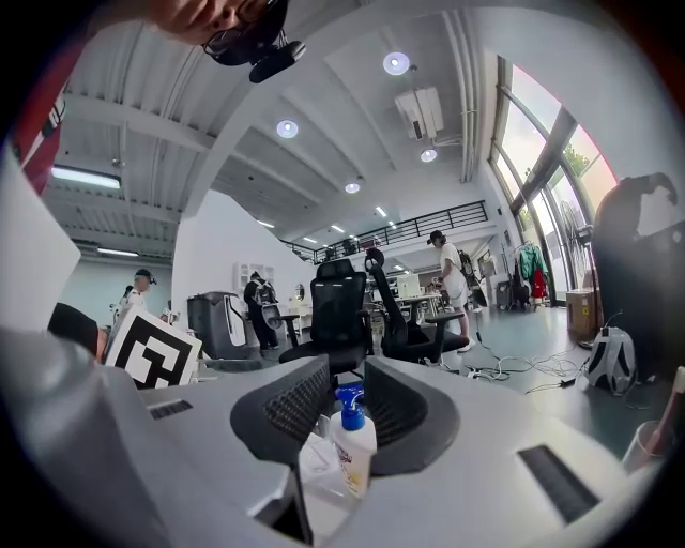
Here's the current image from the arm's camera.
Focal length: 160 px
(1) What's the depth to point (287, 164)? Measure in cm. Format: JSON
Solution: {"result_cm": 551}
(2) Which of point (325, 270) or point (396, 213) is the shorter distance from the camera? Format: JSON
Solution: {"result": "point (325, 270)"}
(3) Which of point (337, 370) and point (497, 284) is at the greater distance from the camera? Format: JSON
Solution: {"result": "point (497, 284)"}
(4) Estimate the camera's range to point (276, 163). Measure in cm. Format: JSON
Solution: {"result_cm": 534}
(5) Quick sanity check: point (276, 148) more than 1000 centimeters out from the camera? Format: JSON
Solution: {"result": false}
